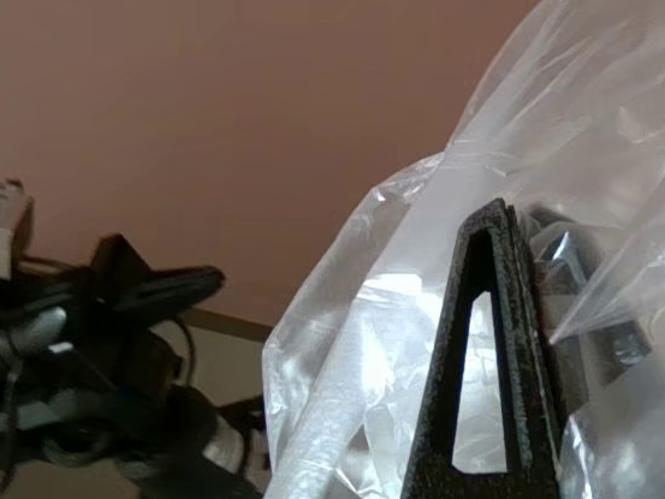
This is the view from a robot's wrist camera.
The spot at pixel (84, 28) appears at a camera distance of 67.9 centimeters.
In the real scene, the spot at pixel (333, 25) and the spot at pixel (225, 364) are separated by 35.6 centimeters, point to point.
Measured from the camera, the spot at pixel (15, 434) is 54.3 centimeters away.
